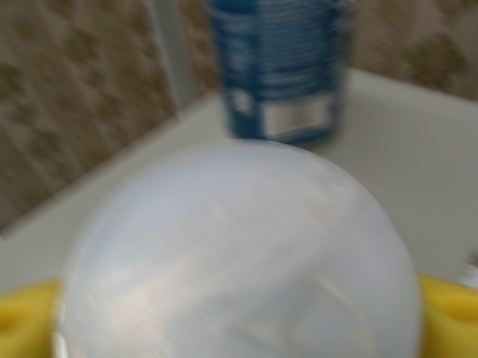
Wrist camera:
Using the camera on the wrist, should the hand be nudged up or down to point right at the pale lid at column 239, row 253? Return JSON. {"estimate": "up"}
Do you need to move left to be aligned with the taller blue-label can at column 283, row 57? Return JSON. {"estimate": false}
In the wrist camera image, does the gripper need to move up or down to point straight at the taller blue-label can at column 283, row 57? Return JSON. {"estimate": "up"}
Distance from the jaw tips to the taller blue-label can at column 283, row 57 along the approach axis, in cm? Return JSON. {"estimate_cm": 9.7}
